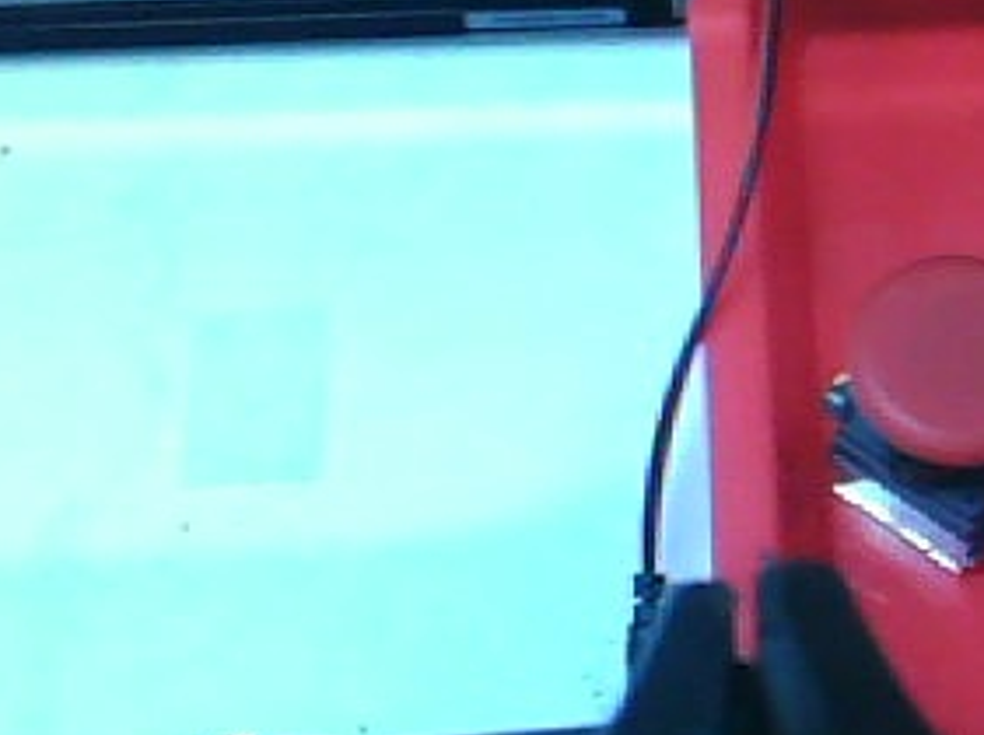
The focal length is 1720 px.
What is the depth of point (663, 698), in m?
0.097
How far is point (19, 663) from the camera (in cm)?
35.5
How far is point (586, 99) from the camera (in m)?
0.408
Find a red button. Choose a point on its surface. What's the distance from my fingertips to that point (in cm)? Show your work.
Where the fingertips would meet: pixel (782, 712), depth: about 11.7 cm
Red button: pixel (954, 341), depth: about 29.4 cm
Forward = object depth - fingertip depth = 29.4 - 11.7 = 17.7 cm
Right of the fingertips: about 3.4 cm
Down from the fingertips: about -1.5 cm
Total distance = sqrt(forward^2 + right^2 + down^2) = sqrt(17.7^2 + 3.4^2 + (-1.5)^2) = 18.1 cm
